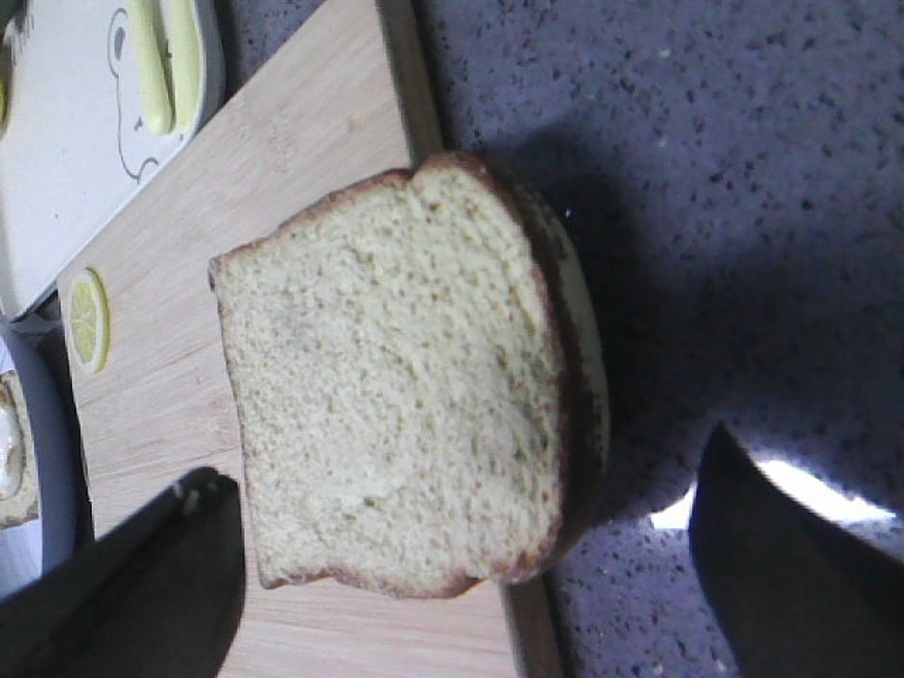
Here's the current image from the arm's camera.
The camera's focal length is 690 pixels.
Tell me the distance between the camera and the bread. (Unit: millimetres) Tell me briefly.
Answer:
The bread is at a depth of 182 mm.
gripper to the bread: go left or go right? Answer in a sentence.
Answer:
In this image, the bread sits on the gripper's left.
